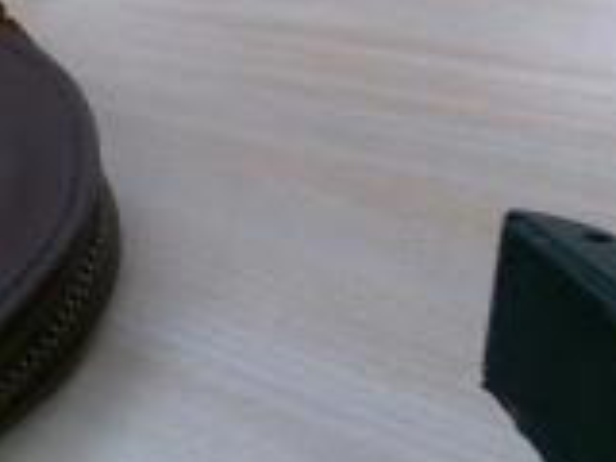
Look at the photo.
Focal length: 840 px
The camera is separated from the spot at pixel (460, 259) by 6.6in.
The camera is separated from the spot at pixel (383, 375) by 6.1in.
The camera is separated from the spot at pixel (140, 317) by 6.3in.
The camera is separated from the spot at pixel (267, 125) by 7.3in.
The camera is separated from the spot at pixel (21, 194) by 5.3in.
The camera is separated from the spot at pixel (471, 383) by 6.1in.
The range from the camera to the spot at pixel (182, 25) is 7.9in.
